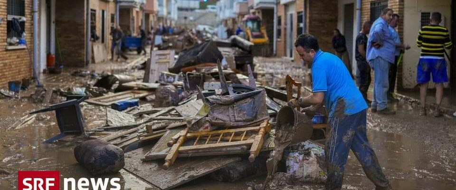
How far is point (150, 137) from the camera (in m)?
7.160
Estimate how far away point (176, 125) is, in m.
7.234
